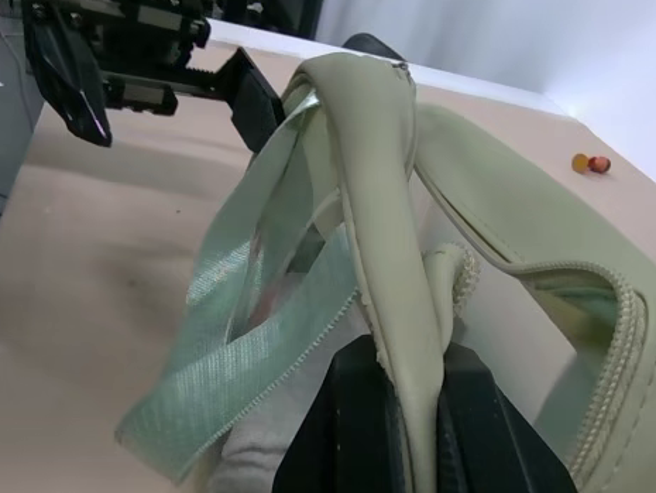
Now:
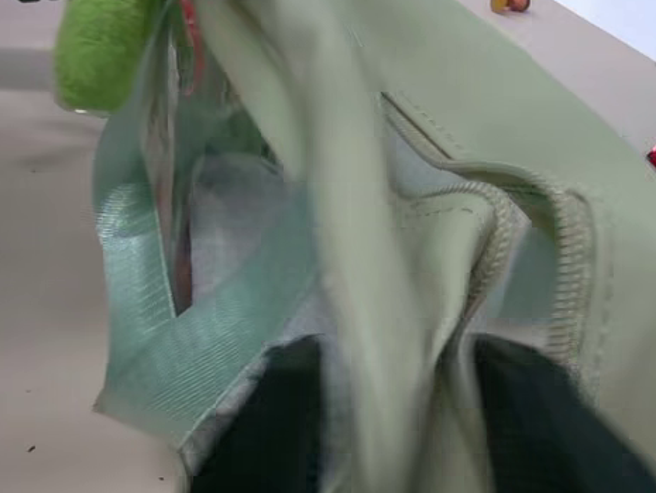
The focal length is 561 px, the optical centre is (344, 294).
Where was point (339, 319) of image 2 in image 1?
moved
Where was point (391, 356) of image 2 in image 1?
moved
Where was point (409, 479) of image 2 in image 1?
on the gripper
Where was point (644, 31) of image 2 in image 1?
out of view
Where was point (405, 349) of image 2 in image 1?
moved
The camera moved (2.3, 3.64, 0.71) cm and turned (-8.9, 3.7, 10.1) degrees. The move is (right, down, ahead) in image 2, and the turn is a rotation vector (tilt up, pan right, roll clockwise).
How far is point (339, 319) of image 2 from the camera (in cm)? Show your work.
Same point in image 1: it moved, so can't triangulate
Depth: about 8.9 cm
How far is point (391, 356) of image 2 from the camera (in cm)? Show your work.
Same point in image 1: it moved, so can't triangulate
Depth: about 8.4 cm
